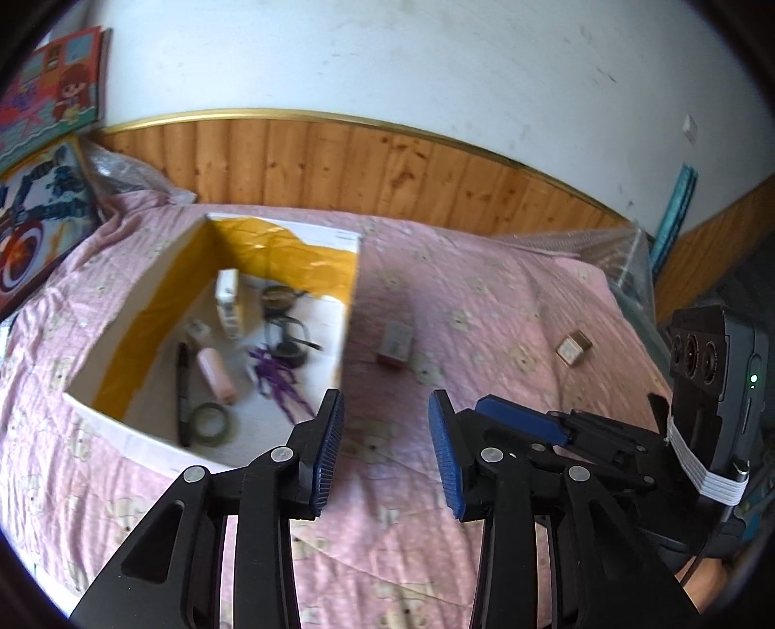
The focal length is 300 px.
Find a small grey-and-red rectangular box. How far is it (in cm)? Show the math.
Position in the image: (396, 345)
Edge pixels: (381, 341), (411, 349)
Apparent size = √((411 − 381)² + (349 − 341)²) = 31 px
True size ≈ 4.1 cm
Distance from the camera = focal length × true size / apparent size = 300 × 4.1 / 31 = 39.7 cm
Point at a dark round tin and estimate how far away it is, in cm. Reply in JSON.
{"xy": [277, 296], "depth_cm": 40.6}
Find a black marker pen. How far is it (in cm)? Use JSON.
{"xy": [182, 387], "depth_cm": 27.4}
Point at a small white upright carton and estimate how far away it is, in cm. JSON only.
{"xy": [227, 302], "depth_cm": 30.7}
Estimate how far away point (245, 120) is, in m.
0.489
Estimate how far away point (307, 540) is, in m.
0.211
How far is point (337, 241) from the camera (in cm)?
37.6
